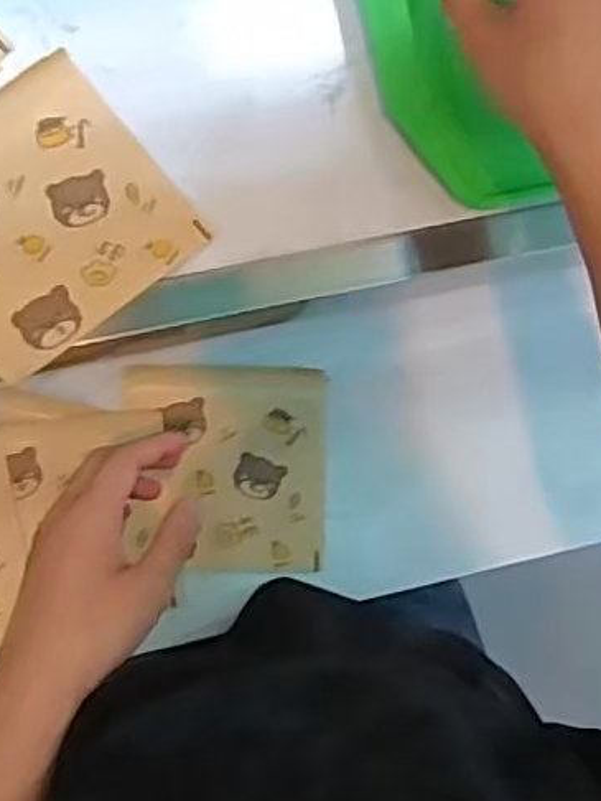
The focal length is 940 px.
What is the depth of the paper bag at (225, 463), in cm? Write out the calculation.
Edge pixels: (223, 366), (223, 572)
Real size ≈ 14.8 cm
Size in the image = 572 - 366 = 206 px
Distance from the camera = focal length · real size / size in the image = 940 · 14.8 / 206 = 67.5 cm
